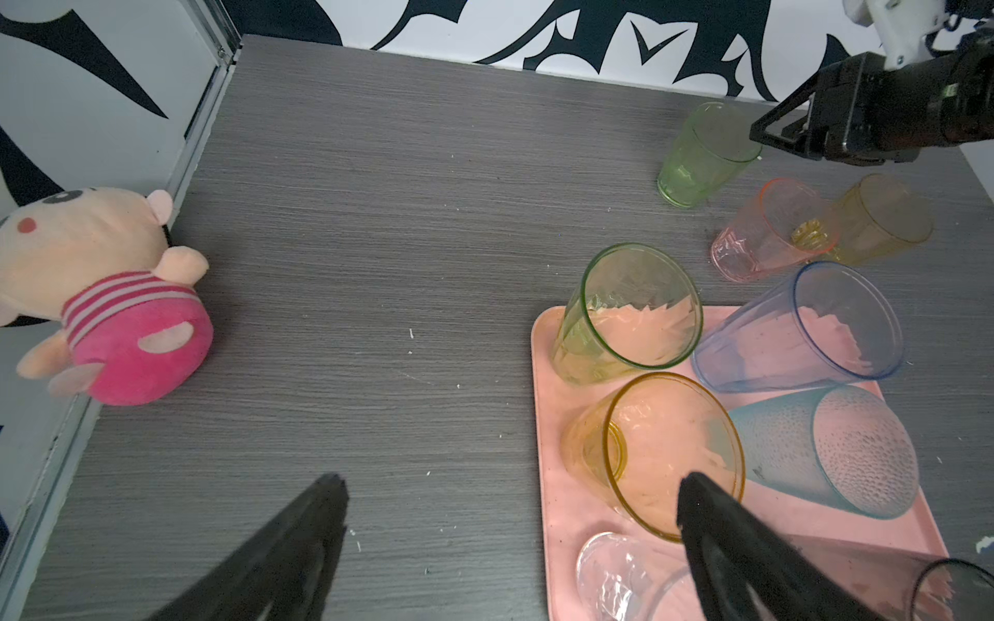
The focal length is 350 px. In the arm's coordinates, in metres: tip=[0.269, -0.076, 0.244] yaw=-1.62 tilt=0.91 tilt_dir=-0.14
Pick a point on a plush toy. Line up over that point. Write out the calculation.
Plush toy: at (143, 320)
Spot straight below the gripper: (470, 481)
Gap right in the picture ≈ -0.241 m
Gap up in the picture ≈ 0.099 m
Picture right, in the arm's axes = (cos(yaw), sin(yaw)) = (cos(-1.62), sin(-1.62)) = (-0.049, -0.999)
Picture up, in the arm's axes = (-sin(yaw), cos(yaw)) = (0.999, -0.049)
Move = gap right × picture right + gap up × picture up = -0.241 × (-0.049, -0.999) + 0.099 × (0.999, -0.049) = (0.111, 0.236) m
Goal = tip + move = (0.269, -0.076) + (0.111, 0.236) = (0.380, 0.160) m
Distance to move = √(0.111² + 0.236²) = 0.261 m
Lined up already (within 0.02 m)? 0.261 ≥ 0.02, so no
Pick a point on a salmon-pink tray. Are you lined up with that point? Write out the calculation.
Salmon-pink tray: at (578, 516)
Spot straight below the gripper: (470, 481)
Gap right in the picture ≈ 0.093 m
Gap up in the picture ≈ -0.026 m
Picture right, in the arm's axes = (cos(yaw), sin(yaw)) = (cos(-1.62), sin(-1.62)) = (-0.049, -0.999)
Picture up, in the arm's axes = (-sin(yaw), cos(yaw)) = (0.999, -0.049)
Move = gap right × picture right + gap up × picture up = 0.093 × (-0.049, -0.999) + (-0.026) × (0.999, -0.049) = (-0.031, -0.092) m
Goal = tip + move = (0.269, -0.076) + (-0.031, -0.092) = (0.238, -0.168) m
Distance to move = √((-0.031)² + (-0.092)²) = 0.097 m
Lined up (within 0.02 m)? 0.097 ≥ 0.02, so no
